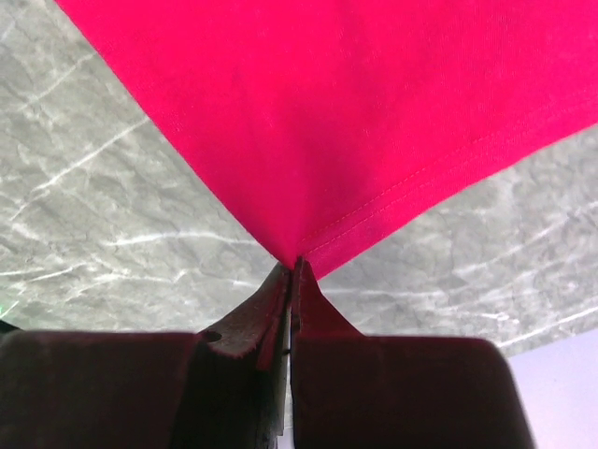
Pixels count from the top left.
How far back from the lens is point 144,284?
Depth: 177 millimetres.

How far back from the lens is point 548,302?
Depth: 253 millimetres.

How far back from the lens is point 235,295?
Depth: 193 millimetres.

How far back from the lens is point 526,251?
Depth: 206 millimetres.

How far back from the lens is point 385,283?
Depth: 207 millimetres.

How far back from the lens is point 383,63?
Depth: 118 millimetres.

